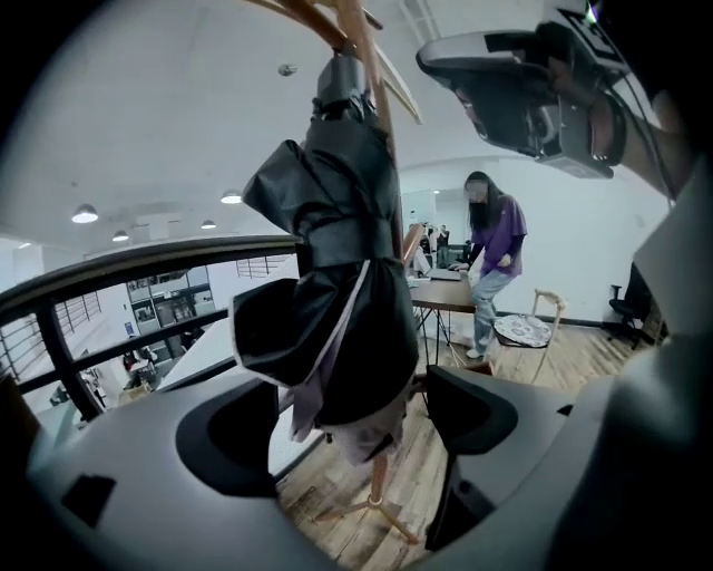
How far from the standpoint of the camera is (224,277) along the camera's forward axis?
6079 mm

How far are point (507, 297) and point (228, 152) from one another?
5590 mm

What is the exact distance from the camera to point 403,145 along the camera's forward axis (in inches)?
84.25

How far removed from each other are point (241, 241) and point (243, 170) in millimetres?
4426

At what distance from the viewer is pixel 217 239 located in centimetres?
44.7

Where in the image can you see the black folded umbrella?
[333,278]

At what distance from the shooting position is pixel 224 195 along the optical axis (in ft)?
9.679

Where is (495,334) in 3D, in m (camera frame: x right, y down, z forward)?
(0.915, 0.314, 0.902)

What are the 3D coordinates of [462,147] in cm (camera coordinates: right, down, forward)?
(150.2, -195.7, 172.8)

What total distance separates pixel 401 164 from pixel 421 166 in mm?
330

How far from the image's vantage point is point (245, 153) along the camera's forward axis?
2.671 metres

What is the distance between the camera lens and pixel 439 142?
186.1 cm

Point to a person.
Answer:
(490,245)

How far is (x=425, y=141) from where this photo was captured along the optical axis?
195.5 cm

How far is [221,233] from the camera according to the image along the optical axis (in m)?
5.784

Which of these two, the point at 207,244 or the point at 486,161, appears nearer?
the point at 207,244

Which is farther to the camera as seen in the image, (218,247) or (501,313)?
(501,313)

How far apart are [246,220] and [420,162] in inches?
241.67

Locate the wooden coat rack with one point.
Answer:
(359,46)
